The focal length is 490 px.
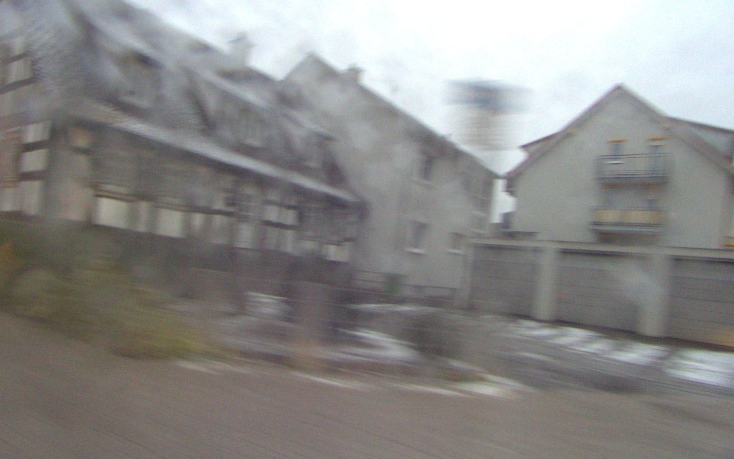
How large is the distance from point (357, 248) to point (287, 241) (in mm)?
4096

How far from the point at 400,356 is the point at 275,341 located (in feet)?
5.98

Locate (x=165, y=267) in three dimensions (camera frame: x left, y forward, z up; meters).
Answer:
(5.52, 13.16, -1.00)

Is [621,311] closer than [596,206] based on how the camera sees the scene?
Yes

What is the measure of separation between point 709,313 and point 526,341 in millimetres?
5824

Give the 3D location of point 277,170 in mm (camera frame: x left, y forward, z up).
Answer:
(3075, 17021, 1946)

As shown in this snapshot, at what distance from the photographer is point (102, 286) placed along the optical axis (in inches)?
241

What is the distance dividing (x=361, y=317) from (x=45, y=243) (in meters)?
4.89

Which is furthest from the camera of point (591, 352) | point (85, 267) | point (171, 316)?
point (591, 352)

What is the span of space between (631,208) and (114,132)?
29.6 metres

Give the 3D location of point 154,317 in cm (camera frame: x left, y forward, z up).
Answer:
(250, 562, -99)

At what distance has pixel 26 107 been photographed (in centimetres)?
1193

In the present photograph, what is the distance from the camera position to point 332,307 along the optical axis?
7637 mm

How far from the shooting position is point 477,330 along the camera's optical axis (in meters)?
6.68

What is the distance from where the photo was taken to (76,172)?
1140 centimetres

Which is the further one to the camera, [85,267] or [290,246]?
[290,246]

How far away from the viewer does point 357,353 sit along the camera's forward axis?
22.8ft

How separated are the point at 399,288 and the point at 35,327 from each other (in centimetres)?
1174

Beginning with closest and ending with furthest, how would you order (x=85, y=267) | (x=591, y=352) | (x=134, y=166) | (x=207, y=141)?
(x=85, y=267)
(x=591, y=352)
(x=134, y=166)
(x=207, y=141)

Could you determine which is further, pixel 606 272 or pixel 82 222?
pixel 606 272

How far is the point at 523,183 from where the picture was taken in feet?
111

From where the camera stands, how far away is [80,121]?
7.56 meters

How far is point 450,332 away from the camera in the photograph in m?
6.95
